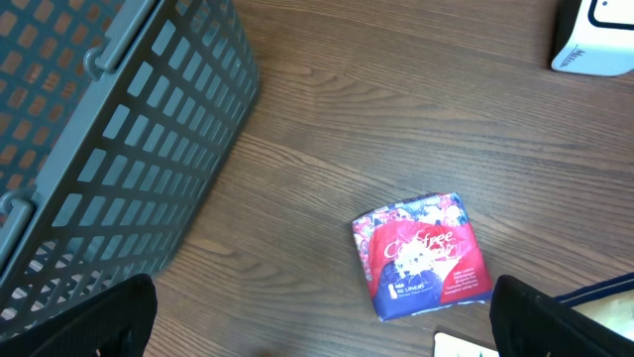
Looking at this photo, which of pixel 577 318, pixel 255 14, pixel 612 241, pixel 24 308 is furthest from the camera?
pixel 255 14

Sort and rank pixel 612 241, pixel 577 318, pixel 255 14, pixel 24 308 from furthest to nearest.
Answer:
pixel 255 14 > pixel 612 241 > pixel 24 308 > pixel 577 318

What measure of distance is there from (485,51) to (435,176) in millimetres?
189

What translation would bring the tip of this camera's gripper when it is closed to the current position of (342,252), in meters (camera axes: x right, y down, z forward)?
(0.033, 0.062, 0.330)

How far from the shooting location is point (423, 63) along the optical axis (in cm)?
44.9

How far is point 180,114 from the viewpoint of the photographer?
30.3 cm

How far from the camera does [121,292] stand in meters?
0.08

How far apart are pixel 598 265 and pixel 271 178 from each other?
41.8 cm

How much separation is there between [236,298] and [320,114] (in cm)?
28.1

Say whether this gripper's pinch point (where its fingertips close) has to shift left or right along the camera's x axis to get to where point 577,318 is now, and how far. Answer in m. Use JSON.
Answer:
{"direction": "right", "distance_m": 0.054}

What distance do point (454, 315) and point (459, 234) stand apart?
0.373 feet

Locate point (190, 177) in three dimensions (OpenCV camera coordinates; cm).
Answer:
(-14.7, -0.3, 37.2)

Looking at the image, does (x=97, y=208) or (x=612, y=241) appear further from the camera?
(x=612, y=241)

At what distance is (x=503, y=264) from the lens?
39.3 cm

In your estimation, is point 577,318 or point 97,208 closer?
point 577,318

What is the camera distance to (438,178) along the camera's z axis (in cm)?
42.1

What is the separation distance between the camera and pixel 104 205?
264mm

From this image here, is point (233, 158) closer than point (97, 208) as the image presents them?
No

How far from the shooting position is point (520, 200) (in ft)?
1.32

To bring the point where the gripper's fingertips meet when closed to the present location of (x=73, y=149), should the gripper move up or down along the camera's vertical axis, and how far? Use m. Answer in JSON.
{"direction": "up", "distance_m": 0.052}

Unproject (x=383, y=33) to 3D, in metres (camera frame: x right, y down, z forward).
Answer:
(0.096, -0.212, 0.466)

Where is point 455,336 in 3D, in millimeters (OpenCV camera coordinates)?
(167, 191, 388)

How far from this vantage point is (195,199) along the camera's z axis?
0.42 metres

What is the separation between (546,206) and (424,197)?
0.16 m

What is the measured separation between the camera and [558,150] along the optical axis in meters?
0.40

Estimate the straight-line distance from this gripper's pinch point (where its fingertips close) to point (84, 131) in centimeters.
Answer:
18.9

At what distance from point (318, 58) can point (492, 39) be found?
24.3cm
